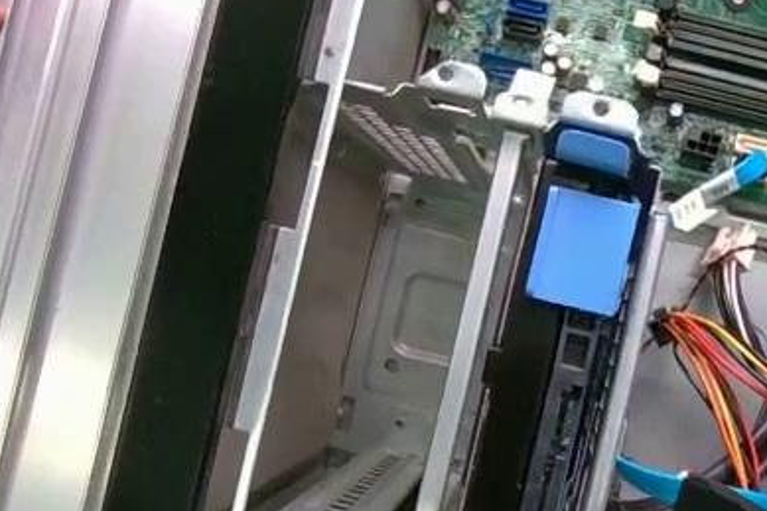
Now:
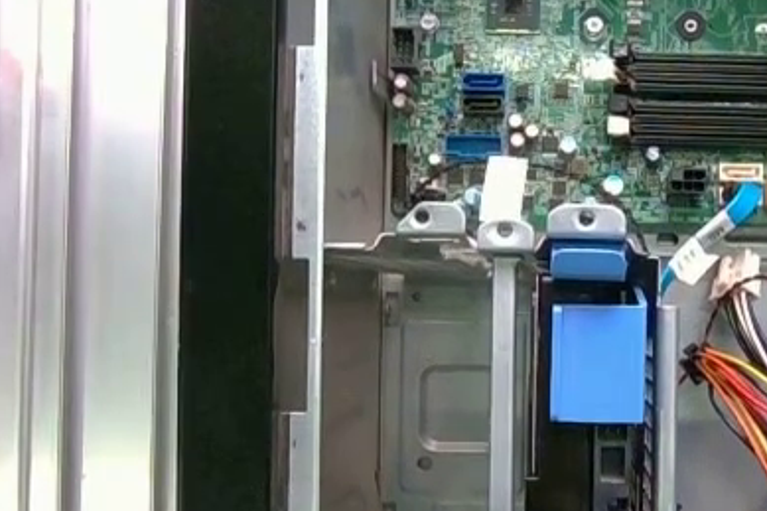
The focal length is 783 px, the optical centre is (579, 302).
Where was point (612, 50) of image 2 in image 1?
[657, 3]
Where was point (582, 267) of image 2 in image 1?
[587, 152]
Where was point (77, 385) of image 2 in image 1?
[71, 219]
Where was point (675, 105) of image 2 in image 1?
[706, 69]
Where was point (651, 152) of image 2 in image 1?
[675, 108]
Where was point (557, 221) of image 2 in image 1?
[572, 106]
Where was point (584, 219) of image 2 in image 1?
[598, 109]
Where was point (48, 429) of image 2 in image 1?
[33, 255]
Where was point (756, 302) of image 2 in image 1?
[744, 274]
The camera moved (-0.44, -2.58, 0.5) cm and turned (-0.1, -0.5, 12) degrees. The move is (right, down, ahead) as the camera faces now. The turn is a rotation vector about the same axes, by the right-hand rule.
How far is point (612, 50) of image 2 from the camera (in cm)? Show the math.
In image 1: (657, 3)
Lens distortion: small
Without the rotation = (657, 3) rotated by (0.1, 0.5, -12) degrees = (600, -9)
Shift in y = -9 - 50 = -59 px
Pixels from centre = -9 - 302 = -311 px
Depth = (focal length · move down - pixels from centre · move ahead) / shift = (783 · (-2.58) - (-311) · 0.5) / (-59) = (-2020.14 - (-155.5)) / (-59) = -1864.64 / (-59) = 31.6 cm
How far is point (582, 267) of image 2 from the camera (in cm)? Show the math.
In image 1: (587, 152)
Lens distortion: small
Without the rotation = (587, 152) rotated by (0.1, 0.5, -12) degrees = (562, 152)
Shift in y = 152 - 267 = -115 px
Pixels from centre = 152 - 302 = -150 px
Depth = (focal length · move down - pixels from centre · move ahead) / shift = (783 · (-2.58) - (-150) · 0.5) / (-115) = (-2020.14 - (-75)) / (-115) = -1945.14 / (-115) = 16.9 cm
